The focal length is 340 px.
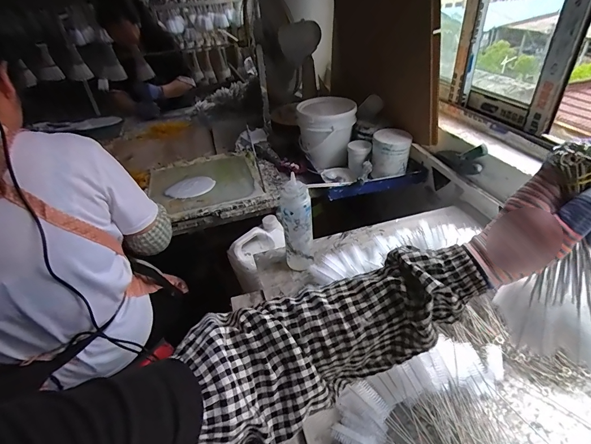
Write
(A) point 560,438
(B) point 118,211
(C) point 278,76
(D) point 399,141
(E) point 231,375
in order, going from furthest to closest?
(C) point 278,76, (D) point 399,141, (B) point 118,211, (A) point 560,438, (E) point 231,375

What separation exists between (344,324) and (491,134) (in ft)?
2.453

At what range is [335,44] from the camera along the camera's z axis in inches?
56.64

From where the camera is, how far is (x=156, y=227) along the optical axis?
29.18 inches

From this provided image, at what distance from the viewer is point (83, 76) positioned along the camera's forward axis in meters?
1.199

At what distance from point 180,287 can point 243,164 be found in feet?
1.528

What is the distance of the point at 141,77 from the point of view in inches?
50.99

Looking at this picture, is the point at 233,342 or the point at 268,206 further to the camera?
the point at 268,206

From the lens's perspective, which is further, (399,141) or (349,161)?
(349,161)

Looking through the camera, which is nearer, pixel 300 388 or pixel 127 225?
pixel 300 388

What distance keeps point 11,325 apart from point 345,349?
580 millimetres

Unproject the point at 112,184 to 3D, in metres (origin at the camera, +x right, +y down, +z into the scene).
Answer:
(-0.333, -0.067, 0.620)

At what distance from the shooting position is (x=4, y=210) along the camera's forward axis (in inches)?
19.52

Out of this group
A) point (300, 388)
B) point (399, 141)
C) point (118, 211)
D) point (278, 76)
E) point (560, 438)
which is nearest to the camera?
point (300, 388)

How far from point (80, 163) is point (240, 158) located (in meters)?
0.656

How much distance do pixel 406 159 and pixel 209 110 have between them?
3.131 ft

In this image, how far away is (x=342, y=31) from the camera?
139.0 centimetres

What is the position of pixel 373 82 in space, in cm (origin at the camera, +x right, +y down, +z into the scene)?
(34.2, -60.9, 148.5)

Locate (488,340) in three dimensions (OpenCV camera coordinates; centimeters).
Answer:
(28.9, 17.7, 50.7)

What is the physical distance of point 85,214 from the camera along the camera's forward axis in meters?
0.580

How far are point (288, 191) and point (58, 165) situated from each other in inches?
14.97

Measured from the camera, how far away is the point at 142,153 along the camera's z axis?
4.296 feet

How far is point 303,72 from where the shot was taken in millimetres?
1349
